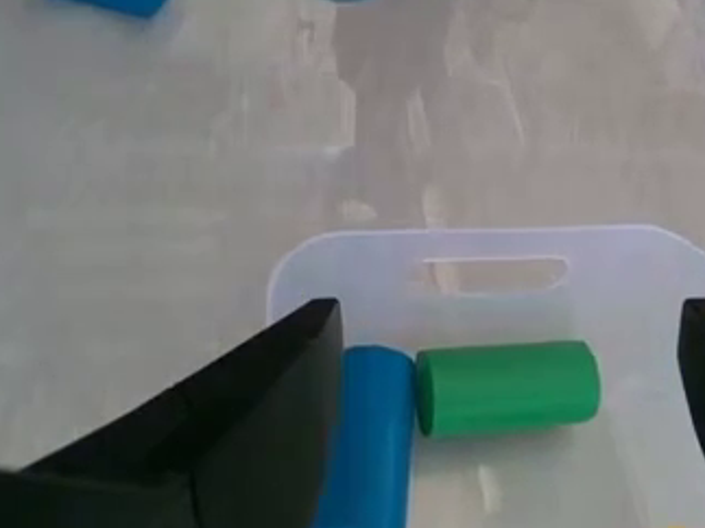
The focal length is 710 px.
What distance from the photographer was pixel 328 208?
1.041ft

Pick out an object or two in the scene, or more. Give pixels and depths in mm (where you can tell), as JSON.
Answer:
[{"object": "clear tub", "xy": [485, 258]}, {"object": "blue block", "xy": [365, 454], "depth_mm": 219}]

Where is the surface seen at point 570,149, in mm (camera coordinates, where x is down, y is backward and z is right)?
(-60, -356, 114)

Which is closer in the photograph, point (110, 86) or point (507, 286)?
point (507, 286)

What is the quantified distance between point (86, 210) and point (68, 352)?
0.219 ft

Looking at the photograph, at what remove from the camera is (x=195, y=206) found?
1.023 feet

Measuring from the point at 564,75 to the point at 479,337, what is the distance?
213mm

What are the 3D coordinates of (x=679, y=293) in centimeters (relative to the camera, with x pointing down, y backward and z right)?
(1.0, -22.7, 11.0)

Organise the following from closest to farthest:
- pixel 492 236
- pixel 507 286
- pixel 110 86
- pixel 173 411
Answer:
pixel 173 411 → pixel 492 236 → pixel 507 286 → pixel 110 86

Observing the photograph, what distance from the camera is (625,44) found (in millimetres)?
419

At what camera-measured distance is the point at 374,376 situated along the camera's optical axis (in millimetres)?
232

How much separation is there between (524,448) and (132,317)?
15.4cm

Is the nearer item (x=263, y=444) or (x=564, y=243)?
(x=263, y=444)

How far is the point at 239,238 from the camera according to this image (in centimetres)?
30.3

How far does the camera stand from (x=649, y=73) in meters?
0.403

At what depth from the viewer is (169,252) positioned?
297 mm

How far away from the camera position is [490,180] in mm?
338

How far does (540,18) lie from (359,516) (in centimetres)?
33.4
